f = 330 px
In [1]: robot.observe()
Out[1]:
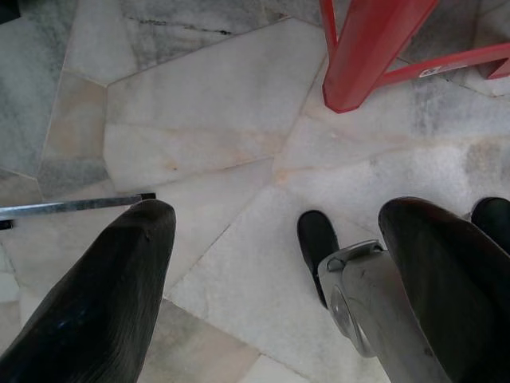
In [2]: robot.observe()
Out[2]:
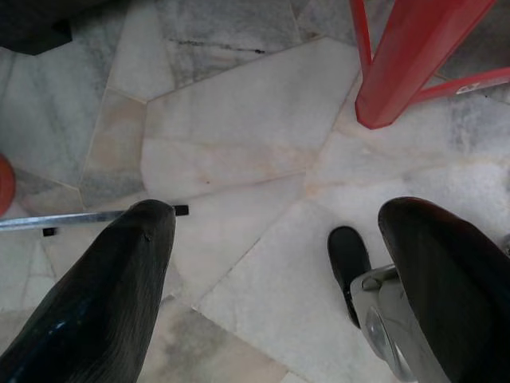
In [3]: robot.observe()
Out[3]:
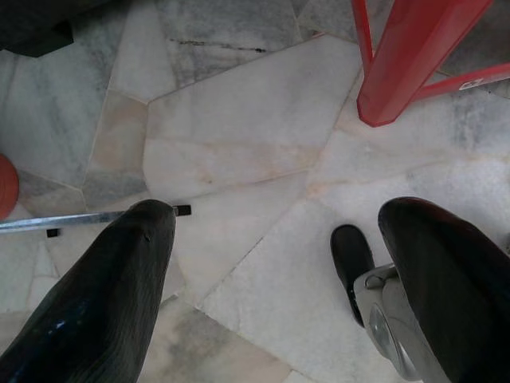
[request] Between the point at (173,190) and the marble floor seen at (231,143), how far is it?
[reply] 16.1 cm
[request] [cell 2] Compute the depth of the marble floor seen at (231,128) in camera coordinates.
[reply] 66.9 cm
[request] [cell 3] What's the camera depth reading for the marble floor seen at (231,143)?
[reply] 66.7 cm
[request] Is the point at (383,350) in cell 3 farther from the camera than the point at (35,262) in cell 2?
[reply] no
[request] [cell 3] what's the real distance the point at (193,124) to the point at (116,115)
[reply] 19.0 cm
